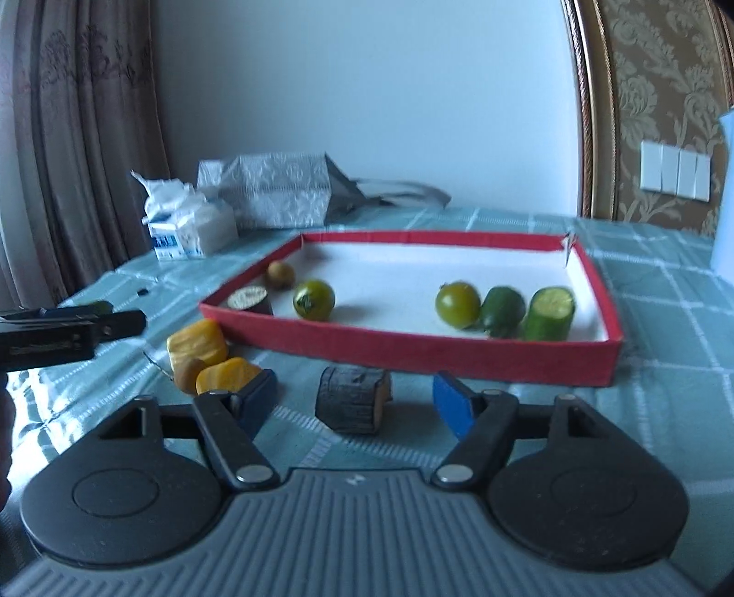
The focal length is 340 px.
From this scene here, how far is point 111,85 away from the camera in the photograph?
699 millimetres

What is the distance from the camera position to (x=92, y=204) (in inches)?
29.54

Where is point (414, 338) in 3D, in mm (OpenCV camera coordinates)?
(35, 27, 195)

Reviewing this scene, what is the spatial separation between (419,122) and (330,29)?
333 millimetres

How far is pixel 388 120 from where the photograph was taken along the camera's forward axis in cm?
70.0

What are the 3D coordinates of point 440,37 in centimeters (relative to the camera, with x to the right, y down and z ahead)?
(18.3, -53.5, 55.7)

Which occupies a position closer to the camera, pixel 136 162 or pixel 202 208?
pixel 202 208

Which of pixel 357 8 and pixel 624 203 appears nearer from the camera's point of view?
pixel 624 203

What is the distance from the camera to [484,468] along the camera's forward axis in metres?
0.057

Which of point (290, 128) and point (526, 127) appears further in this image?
point (290, 128)

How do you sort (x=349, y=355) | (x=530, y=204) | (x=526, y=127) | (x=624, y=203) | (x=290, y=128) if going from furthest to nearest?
(x=290, y=128), (x=530, y=204), (x=526, y=127), (x=624, y=203), (x=349, y=355)

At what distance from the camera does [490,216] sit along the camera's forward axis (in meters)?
0.498

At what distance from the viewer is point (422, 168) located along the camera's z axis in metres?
0.719

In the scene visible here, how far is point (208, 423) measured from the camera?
2.91 inches

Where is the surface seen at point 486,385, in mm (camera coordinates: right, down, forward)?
(80, 56, 191)

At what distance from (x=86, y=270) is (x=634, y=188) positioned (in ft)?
4.252

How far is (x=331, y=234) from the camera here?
1.324ft

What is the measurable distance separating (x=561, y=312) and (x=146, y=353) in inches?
13.05

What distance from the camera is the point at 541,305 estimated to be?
0.197 metres

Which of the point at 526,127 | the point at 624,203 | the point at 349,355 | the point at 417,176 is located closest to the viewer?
the point at 349,355

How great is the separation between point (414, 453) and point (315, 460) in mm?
51

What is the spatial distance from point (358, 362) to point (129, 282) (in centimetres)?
42.3

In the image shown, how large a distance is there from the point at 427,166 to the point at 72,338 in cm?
72.3
